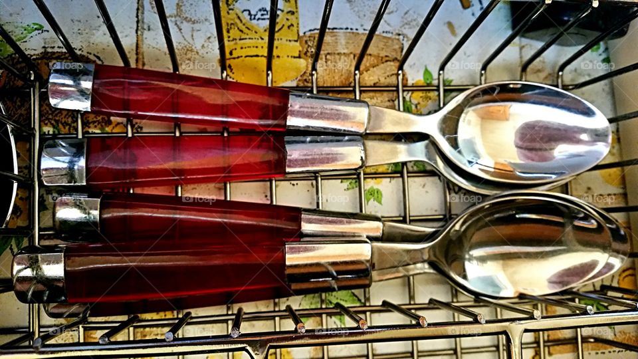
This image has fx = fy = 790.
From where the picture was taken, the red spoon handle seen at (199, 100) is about 0.268 m away.
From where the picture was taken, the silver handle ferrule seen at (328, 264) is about 0.256 m away.
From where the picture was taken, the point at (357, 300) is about 0.294 m away.
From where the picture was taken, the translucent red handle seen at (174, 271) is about 0.254 m away.
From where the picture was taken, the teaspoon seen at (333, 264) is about 0.257 m away.
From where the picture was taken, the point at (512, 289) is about 0.293 m away.
